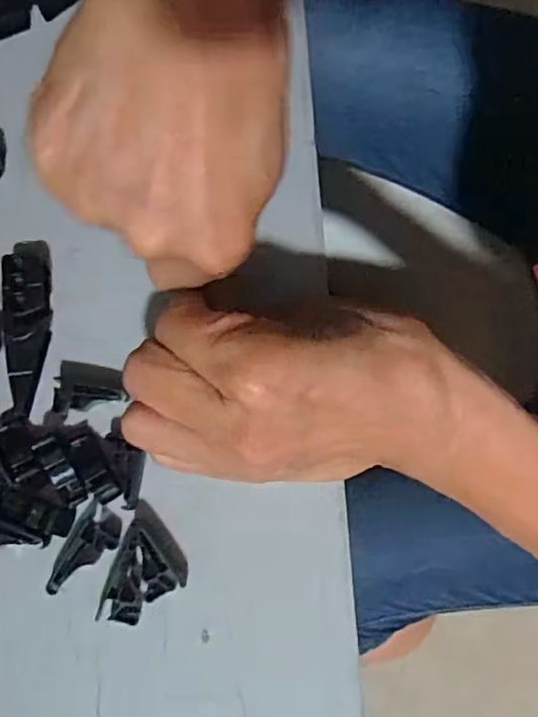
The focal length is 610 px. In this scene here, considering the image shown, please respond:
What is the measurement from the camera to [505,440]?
0.227 metres

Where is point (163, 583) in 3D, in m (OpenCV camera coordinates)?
(-0.038, 0.082, 0.221)

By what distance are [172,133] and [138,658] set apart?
7.57 inches

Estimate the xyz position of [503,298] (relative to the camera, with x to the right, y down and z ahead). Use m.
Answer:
(0.246, -0.063, 0.655)

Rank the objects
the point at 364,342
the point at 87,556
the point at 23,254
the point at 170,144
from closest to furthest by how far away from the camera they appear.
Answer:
the point at 170,144 → the point at 364,342 → the point at 87,556 → the point at 23,254

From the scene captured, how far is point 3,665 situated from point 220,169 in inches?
7.95

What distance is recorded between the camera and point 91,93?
0.588 ft

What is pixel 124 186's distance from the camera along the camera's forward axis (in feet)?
0.604

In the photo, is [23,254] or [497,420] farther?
[23,254]

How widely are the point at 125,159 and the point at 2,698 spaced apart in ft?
0.661

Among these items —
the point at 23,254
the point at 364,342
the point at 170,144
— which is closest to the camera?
the point at 170,144

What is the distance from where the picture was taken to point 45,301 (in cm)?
24.5

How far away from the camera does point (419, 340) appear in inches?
8.38

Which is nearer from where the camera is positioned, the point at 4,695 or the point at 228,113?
the point at 228,113

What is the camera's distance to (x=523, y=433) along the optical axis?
0.745 feet

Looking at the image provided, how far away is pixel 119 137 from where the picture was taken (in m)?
0.180

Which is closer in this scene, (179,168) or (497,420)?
(179,168)

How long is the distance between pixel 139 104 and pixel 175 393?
0.287 feet

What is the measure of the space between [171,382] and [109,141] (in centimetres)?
7.6

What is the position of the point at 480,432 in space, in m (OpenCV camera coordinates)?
(0.076, 0.027, 0.225)

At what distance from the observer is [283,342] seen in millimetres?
187

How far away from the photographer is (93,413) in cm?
24.3
